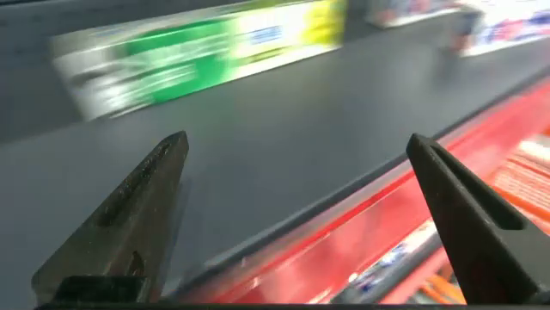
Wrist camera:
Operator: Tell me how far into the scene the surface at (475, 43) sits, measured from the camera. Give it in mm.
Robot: roughly 312 millimetres
